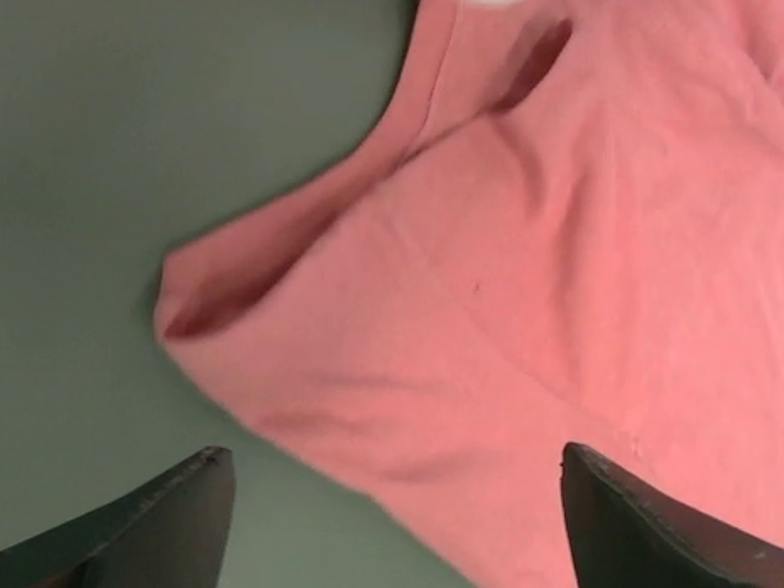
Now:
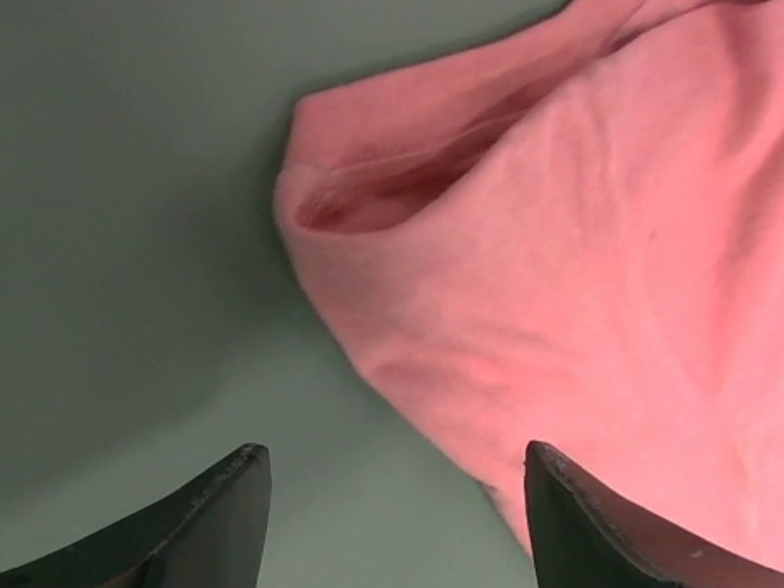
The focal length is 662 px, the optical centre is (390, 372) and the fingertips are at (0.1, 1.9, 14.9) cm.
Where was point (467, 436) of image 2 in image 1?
[347, 464]
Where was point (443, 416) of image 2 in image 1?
[322, 451]
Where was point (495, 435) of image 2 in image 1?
[373, 459]
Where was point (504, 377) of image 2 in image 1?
[367, 413]
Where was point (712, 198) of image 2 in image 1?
[524, 250]
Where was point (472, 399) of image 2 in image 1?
[343, 434]
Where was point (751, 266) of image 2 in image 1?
[577, 293]
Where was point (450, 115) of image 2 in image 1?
[276, 243]
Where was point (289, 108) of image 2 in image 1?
[160, 262]
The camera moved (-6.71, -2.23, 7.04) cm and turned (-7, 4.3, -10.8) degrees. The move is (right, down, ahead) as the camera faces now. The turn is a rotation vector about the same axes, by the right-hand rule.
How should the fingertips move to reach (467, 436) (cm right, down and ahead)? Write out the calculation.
Match in image 1: (347, 464)
Lens distortion: small
With the camera's turn undone = (347, 464) rotated by (7, -4.3, 10.8) degrees = (289, 369)
Shift in x = 289 - 467 = -178 px
Pixels from centre = 289 - 390 = -101 px
Depth = (focal length * move right - pixels from centre * move ahead) / shift = (662 * (-6.71) - (-101) * 7.04) / (-178) = (-4442.02 - (-711.04)) / (-178) = -3730.98 / (-178) = 21.0 cm
Right of the camera = (x - centre x) * depth / focal length = (467 - 390) * 21.0 / 662 = 2.4 cm
Down from the camera = (y - centre y) * depth / focal length = (436 - 372) * 21.0 / 662 = 2.0 cm
From the fingertips = (right, down, depth) - fingertips = (2.4, 2.0, 21.0) - (0.1, 1.9, 14.9) = (2.3, 0.1, 6.1) cm
Between the fingers? no
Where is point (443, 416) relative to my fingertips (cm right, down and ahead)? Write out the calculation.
Match in image 1: (322, 451)
Lens distortion: small
With the camera's turn undone = (322, 451) rotated by (7, -4.3, 10.8) degrees = (266, 352)
Shift in x = 266 - 443 = -177 px
Pixels from centre = 266 - 390 = -124 px
Depth = (focal length * move right - pixels from centre * move ahead) / shift = (662 * (-6.71) - (-124) * 7.04) / (-177) = (-4442.02 - (-872.96)) / (-177) = -3569.06 / (-177) = 20.2 cm
Right of the camera = (x - centre x) * depth / focal length = (443 - 390) * 20.2 / 662 = 1.6 cm
Down from the camera = (y - centre y) * depth / focal length = (416 - 372) * 20.2 / 662 = 1.3 cm
From the fingertips = (right, down, depth) - fingertips = (1.6, 1.3, 20.2) - (0.1, 1.9, 14.9) = (1.5, -0.6, 5.3) cm
Between the fingers? no
